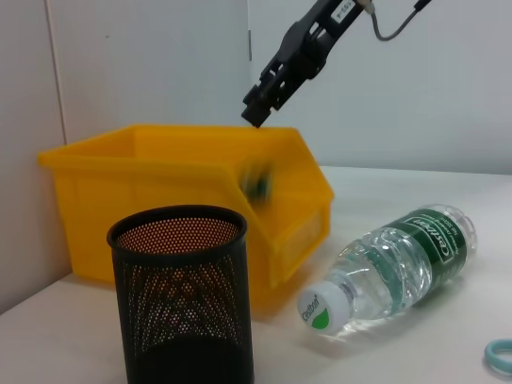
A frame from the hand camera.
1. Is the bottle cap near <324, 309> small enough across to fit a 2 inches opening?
yes
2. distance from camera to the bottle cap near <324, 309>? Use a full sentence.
The range from the camera to the bottle cap near <324, 309> is 14.6 inches.
